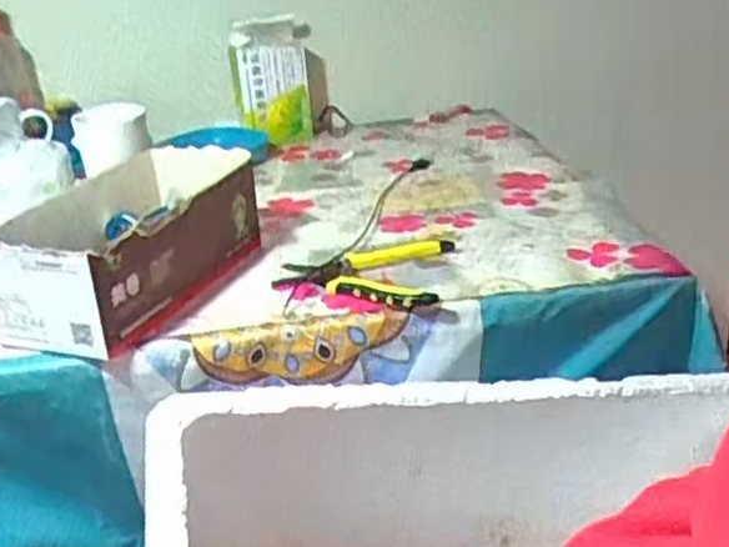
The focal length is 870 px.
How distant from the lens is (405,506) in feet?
2.494

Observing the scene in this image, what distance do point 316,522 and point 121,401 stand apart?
19.3 centimetres

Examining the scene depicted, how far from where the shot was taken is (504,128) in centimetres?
116.8

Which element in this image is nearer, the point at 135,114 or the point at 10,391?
the point at 10,391

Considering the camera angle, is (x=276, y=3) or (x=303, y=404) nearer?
(x=303, y=404)

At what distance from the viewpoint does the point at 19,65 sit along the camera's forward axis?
111.1cm

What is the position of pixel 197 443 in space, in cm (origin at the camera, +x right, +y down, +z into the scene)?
(-12.3, 12.6, 64.5)

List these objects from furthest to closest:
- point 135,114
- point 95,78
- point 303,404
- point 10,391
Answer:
point 95,78 > point 135,114 > point 10,391 > point 303,404

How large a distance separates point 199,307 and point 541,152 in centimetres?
52.9

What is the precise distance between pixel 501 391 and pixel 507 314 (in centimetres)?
9.3

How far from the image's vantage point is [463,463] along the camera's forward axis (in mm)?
734

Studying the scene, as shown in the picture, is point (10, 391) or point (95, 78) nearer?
point (10, 391)

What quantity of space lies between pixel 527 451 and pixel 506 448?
19 mm

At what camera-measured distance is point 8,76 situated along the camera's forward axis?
1099mm

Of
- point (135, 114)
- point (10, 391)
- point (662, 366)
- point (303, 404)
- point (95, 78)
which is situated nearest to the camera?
point (303, 404)

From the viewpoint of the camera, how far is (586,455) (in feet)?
2.445

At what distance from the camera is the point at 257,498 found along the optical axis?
2.311ft

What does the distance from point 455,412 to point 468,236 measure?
236 millimetres

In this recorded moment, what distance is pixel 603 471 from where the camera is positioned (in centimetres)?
76.5

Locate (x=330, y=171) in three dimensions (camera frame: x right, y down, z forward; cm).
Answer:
(-4.2, -12.5, 107.3)

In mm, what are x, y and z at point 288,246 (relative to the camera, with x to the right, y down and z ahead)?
(-75, -27, 867)

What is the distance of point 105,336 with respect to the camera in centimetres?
69.1

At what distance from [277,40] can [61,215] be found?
0.489 metres
